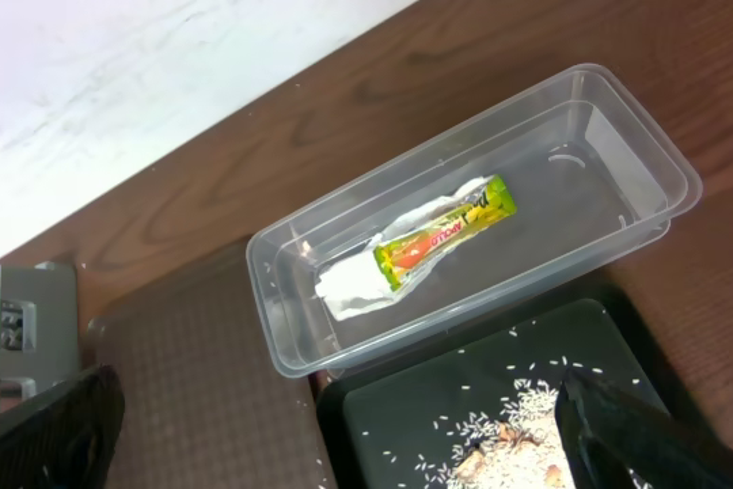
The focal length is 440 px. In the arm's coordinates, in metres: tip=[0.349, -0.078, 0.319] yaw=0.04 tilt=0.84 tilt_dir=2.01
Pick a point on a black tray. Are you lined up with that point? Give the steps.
Black tray: pixel (577, 323)
Going straight down, the gripper lands at: (485, 394)
Error right in the image ≈ 0.079 m
Error up in the image ≈ 0.057 m
Image right, in the arm's axes = (cos(yaw), sin(yaw)) = (cos(0.04), sin(0.04)) = (0.999, 0.040)
Image up, in the arm's axes = (-sin(yaw), cos(yaw)) = (-0.040, 0.999)
Move = error right * image right + error up * image up = 0.079 * (0.999, 0.040) + 0.057 * (-0.040, 0.999) = (0.077, 0.060) m
New position = tip + move = (0.349, -0.078) + (0.077, 0.060) = (0.426, -0.018) m
Length of the move = sqrt(0.077^2 + 0.060^2) = 0.098 m
Lined up (within 0.02 m)? 0.098 >= 0.02, so no
